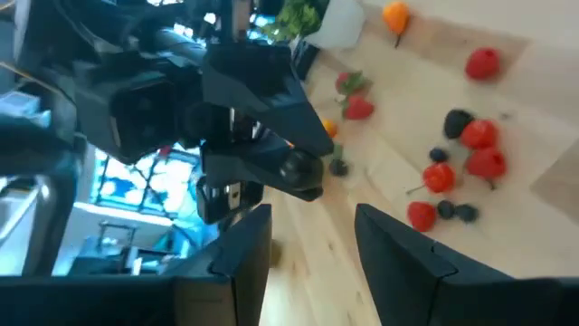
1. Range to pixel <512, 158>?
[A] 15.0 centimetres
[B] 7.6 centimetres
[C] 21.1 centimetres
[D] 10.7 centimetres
C
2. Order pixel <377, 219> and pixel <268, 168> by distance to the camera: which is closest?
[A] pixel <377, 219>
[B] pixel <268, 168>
A
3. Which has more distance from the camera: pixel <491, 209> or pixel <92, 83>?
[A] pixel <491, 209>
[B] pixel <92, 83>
A
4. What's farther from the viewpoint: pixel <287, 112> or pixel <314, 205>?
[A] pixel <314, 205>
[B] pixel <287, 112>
A
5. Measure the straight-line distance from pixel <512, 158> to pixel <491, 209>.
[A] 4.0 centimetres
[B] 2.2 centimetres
A
